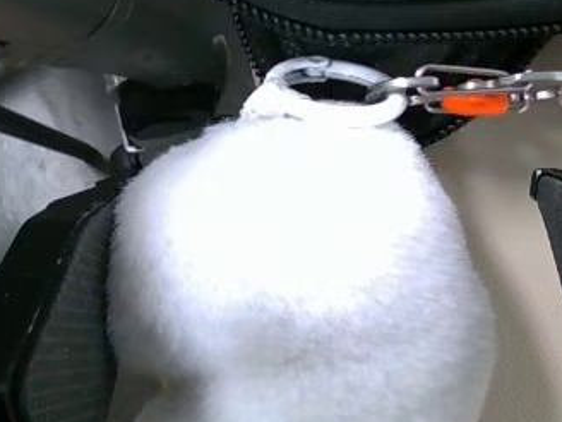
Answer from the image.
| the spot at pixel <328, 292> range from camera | 8.3 centimetres |
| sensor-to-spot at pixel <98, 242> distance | 8.4 centimetres |
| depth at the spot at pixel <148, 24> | 43.3 centimetres |
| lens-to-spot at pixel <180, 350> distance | 8.3 centimetres |
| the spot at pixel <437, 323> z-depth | 8.7 centimetres |
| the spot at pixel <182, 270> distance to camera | 8.3 centimetres |
